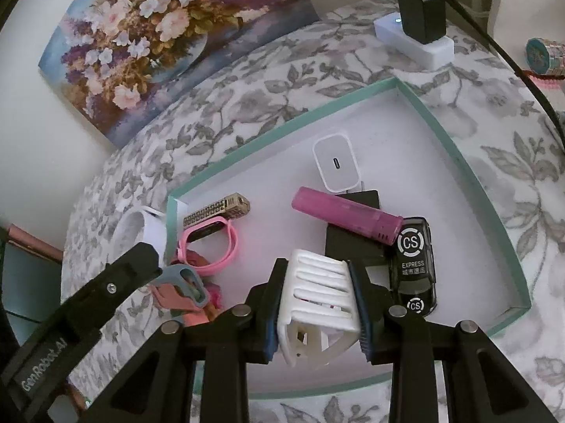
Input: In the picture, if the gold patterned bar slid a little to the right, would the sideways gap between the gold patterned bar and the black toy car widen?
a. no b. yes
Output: a. no
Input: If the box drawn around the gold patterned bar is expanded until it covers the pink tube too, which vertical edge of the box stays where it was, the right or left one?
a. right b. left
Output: b. left
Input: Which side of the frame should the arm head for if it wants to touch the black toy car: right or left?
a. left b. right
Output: b. right
